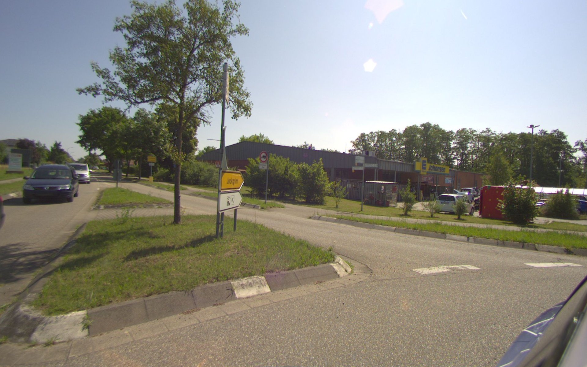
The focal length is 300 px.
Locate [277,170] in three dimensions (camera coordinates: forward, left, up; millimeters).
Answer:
(23712, 979, 732)

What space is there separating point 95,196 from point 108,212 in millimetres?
7100

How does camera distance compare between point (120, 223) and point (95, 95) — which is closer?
point (95, 95)

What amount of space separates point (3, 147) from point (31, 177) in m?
83.2

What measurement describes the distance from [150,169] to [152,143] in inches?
954

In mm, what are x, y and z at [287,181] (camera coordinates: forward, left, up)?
(23706, 140, -132)

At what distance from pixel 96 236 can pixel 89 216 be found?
4255mm

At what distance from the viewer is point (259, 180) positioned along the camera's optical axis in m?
25.5

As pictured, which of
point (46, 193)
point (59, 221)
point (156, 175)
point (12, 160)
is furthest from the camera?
point (156, 175)

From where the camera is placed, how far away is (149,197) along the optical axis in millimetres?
13559

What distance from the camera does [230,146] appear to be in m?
53.4

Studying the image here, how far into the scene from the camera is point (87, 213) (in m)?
10.2

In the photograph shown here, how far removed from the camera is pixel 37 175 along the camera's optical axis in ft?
46.2

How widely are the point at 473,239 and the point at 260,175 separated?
694 inches

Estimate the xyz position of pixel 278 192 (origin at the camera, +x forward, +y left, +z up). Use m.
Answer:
(24.88, 0.93, -0.97)

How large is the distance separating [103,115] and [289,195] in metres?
58.4

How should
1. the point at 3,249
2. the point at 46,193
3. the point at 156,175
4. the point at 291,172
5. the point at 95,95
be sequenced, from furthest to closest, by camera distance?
the point at 156,175
the point at 291,172
the point at 46,193
the point at 95,95
the point at 3,249

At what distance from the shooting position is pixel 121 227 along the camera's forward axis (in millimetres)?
6930

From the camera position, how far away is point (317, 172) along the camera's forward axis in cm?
2228

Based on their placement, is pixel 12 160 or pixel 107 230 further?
pixel 12 160

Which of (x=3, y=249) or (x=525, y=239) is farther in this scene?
(x=525, y=239)

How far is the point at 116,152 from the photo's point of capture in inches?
2120

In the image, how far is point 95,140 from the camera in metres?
61.4
